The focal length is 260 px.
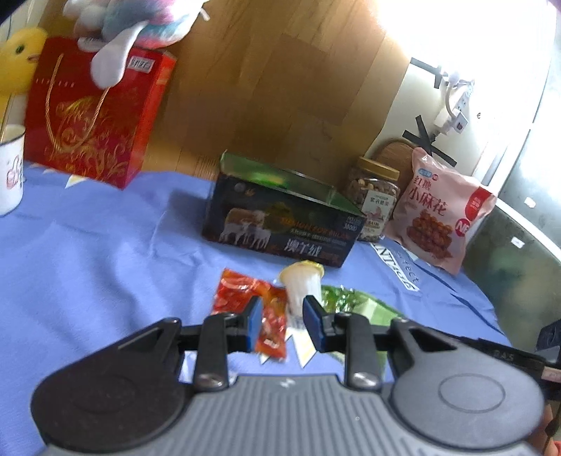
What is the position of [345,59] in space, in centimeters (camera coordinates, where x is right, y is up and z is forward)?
(10.7, 33.3, 38.5)

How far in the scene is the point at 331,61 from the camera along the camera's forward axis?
15.18 inches

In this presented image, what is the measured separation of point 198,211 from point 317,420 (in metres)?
0.318

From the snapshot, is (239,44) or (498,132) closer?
(239,44)

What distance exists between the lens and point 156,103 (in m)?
0.314

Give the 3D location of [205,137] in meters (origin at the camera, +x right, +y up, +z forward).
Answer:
(-0.145, 0.185, 0.425)

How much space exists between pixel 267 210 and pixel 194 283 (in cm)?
11.9

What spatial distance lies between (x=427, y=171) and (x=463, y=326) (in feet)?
1.121

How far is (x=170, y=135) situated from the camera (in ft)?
1.322

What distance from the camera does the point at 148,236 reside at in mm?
250

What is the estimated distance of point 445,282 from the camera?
1.582 feet

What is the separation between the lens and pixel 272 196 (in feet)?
0.954

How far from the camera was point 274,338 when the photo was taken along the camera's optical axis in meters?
0.216

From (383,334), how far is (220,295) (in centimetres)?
16.9

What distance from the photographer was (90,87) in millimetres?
219

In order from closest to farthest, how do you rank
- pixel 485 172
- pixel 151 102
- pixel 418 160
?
pixel 151 102 < pixel 418 160 < pixel 485 172

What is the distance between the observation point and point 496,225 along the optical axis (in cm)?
57.4

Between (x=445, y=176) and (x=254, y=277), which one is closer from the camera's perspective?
(x=254, y=277)

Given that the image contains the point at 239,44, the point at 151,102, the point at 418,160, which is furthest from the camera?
the point at 418,160

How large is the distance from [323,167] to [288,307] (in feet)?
1.147

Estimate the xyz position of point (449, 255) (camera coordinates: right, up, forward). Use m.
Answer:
(0.381, -0.035, 0.527)

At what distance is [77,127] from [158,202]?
0.553 feet

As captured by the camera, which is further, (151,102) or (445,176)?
(445,176)
